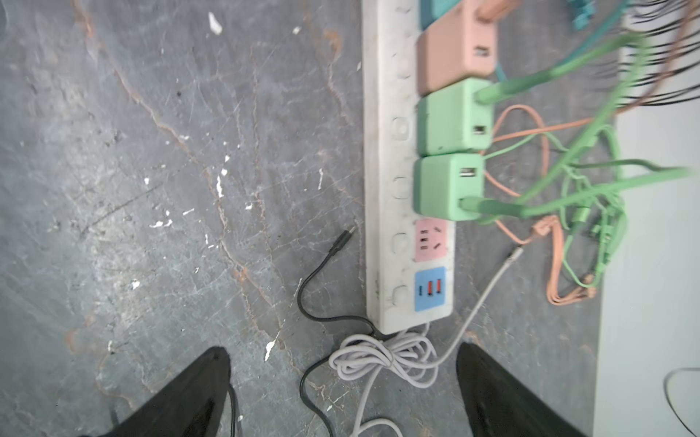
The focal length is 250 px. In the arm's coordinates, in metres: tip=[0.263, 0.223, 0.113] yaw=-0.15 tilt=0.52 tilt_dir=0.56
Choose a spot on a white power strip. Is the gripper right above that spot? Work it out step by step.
White power strip: at (409, 258)
Where the gripper would land: (289, 266)
Gap right in the image ≈ 0.094 m
Gap up in the image ≈ 0.004 m
Image right, in the arm's axes = (cos(yaw), sin(yaw)) = (cos(-0.15), sin(-0.15)) = (0.989, -0.149)
Image up, in the arm's axes = (-sin(yaw), cos(yaw)) = (0.149, 0.989)
Move = gap right × image right + gap up × image up = 0.094 × (0.989, -0.149) + 0.004 × (0.149, 0.989) = (0.094, -0.010) m
New position = tip + move = (0.263, 0.223) + (0.094, -0.010) = (0.357, 0.213) m
Distance to move = √(0.094² + (-0.010)²) = 0.095 m
Lined up (within 0.02 m)? 0.095 ≥ 0.02, so no
